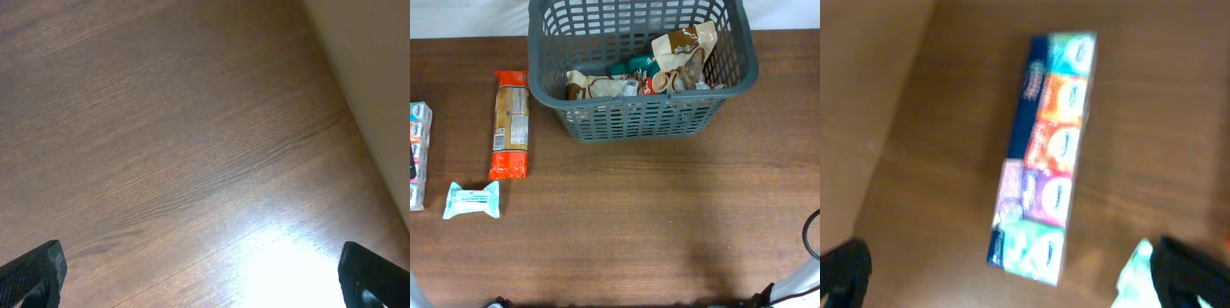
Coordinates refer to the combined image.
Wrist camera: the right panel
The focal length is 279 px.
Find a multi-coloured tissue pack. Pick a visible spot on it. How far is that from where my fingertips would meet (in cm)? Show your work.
Where the fingertips would meet: pixel (1014, 253), depth ≈ 9.5 cm
Multi-coloured tissue pack: pixel (1043, 154), depth ≈ 29.4 cm
Ahead = object depth - fingertip depth = 29.4 - 9.5 = 19.9 cm
Right of the fingertips ≈ 2.9 cm
Down from the fingertips ≈ -3.4 cm
Distance = √(ahead² + right² + down²) = √(19.9² + 2.9² + (-3.4)²) = 20.4 cm
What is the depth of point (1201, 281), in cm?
7.3
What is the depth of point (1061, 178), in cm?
28.3
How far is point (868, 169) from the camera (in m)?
0.427
